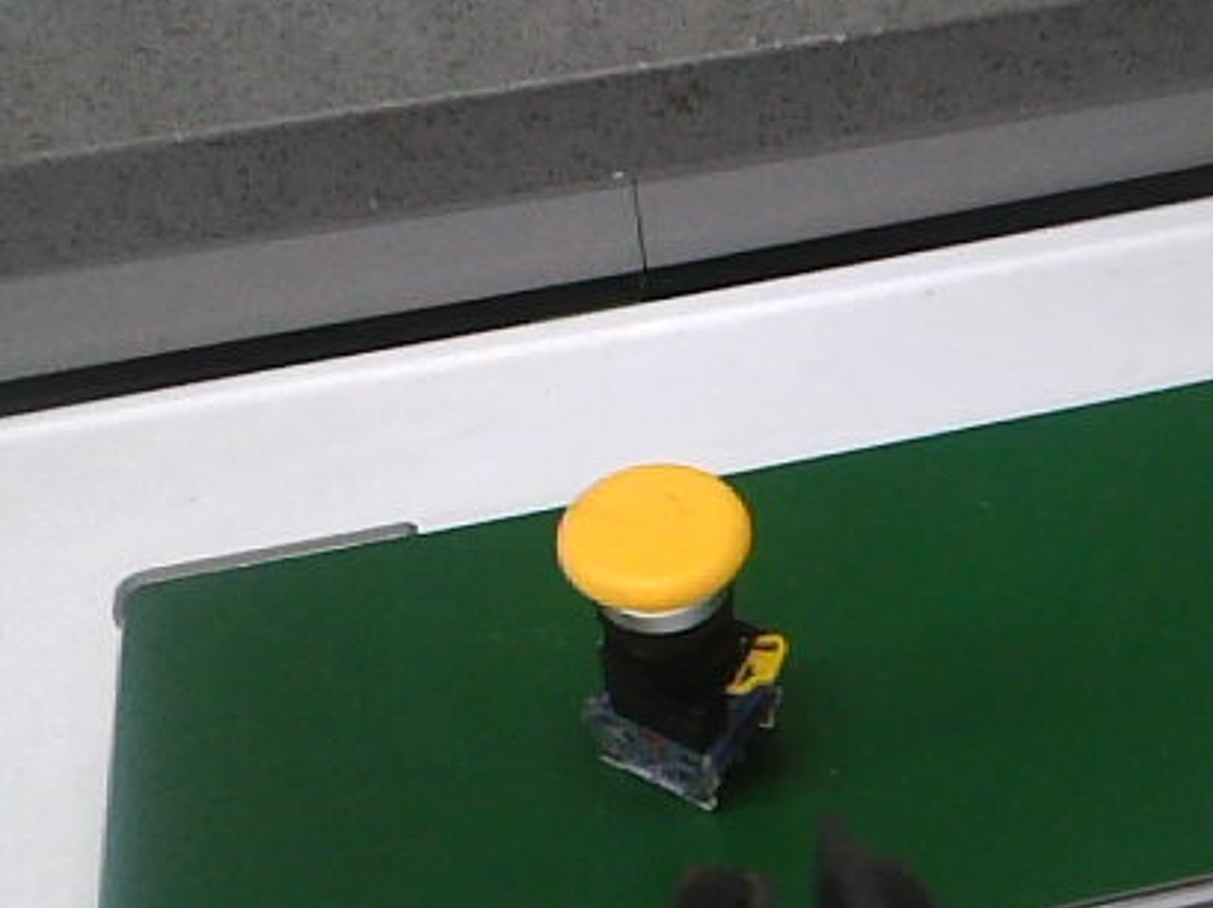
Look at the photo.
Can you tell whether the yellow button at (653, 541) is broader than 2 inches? Nope.
